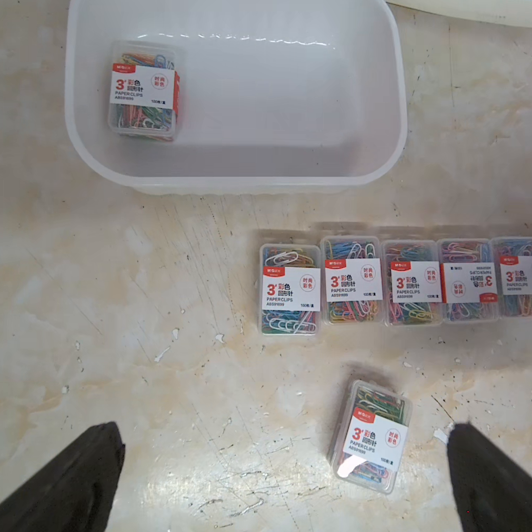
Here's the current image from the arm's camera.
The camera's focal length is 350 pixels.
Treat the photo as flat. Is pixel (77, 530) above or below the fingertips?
below
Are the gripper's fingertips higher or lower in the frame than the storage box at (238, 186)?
lower
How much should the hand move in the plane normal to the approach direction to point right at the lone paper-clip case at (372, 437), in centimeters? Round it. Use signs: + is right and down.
(7, 16)
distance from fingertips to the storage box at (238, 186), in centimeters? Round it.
18
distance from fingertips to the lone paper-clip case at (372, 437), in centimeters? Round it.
21
